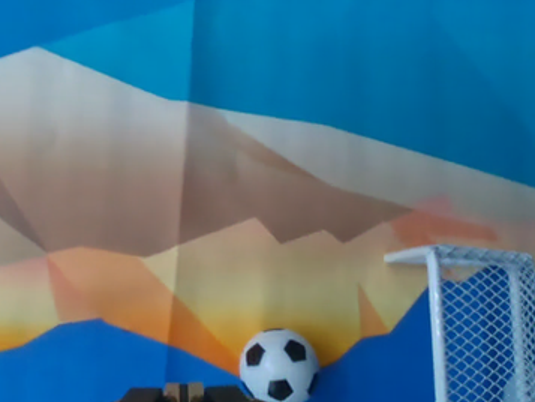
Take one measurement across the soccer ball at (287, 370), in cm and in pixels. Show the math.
True size ≈ 3.2 cm
Endpoints: (243, 349), (313, 383)
Size in pixels = √((313 - 243)² + (383 - 349)²) = 78 px
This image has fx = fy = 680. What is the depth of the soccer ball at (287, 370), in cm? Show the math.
Distance = focal length · true size / size in pixels = 680 · 3.2 / 78 = 27.9 cm
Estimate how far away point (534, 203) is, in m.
0.324
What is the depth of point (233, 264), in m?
0.312
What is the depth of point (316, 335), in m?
0.309
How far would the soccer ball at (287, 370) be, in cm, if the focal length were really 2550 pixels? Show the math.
Distance = focal length · true size / size in pixels = 2550 · 3.2 / 78 = 104.6 cm
